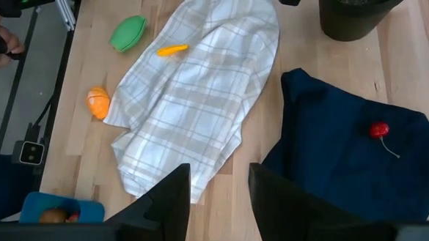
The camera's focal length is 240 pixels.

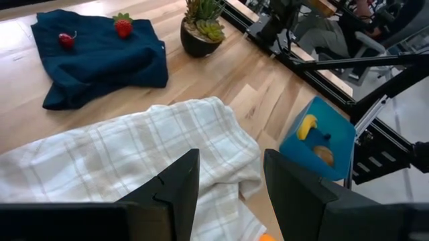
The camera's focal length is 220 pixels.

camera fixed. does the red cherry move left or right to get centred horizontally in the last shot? right
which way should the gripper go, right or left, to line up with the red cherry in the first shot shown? right
